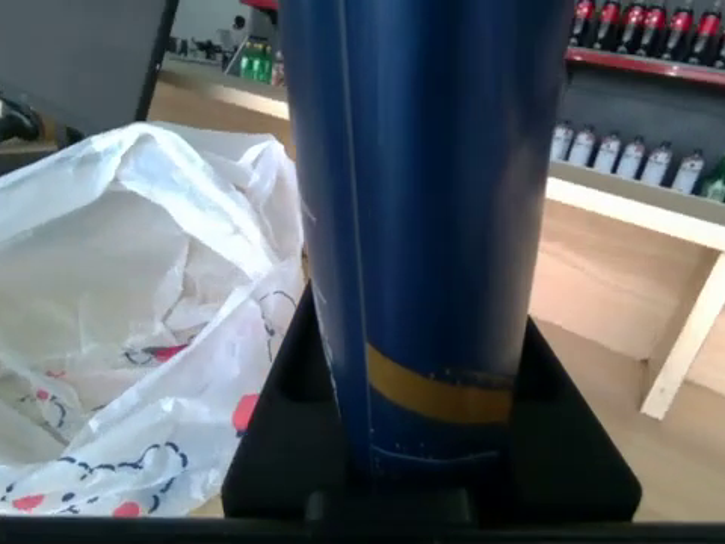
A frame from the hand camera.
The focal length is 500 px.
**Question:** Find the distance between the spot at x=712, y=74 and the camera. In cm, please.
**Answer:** 144.4

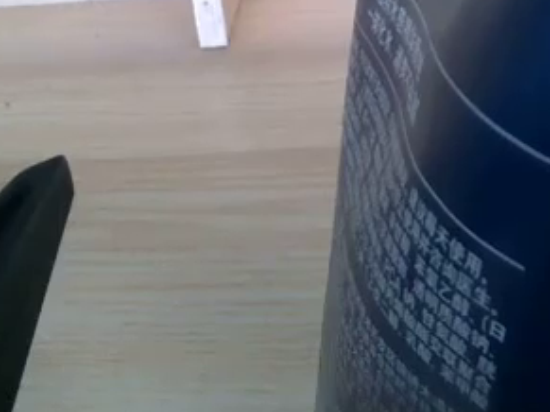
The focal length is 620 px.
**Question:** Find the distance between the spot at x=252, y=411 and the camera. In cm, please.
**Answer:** 17.3

